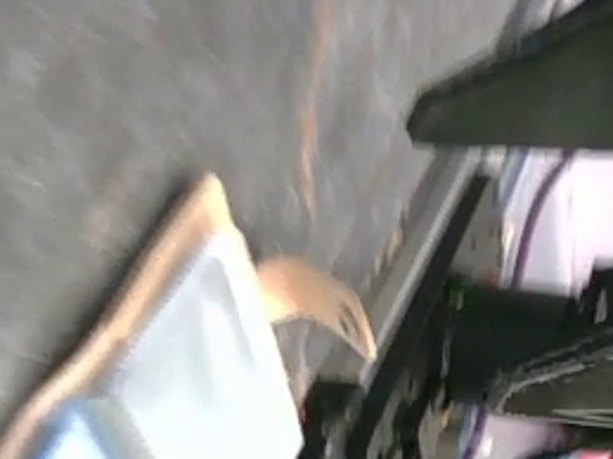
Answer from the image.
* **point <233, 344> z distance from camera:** 28.1 cm.
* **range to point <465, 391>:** 45.9 cm.
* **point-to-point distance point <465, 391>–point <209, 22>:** 23.7 cm.
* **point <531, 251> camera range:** 66.2 cm.
